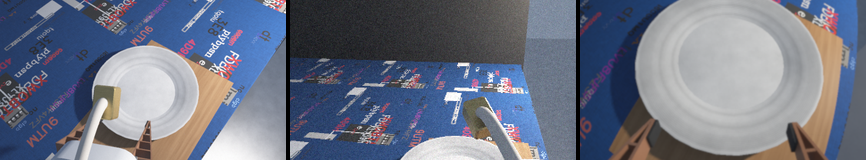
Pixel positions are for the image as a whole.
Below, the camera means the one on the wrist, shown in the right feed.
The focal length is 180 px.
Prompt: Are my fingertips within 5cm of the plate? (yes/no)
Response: no

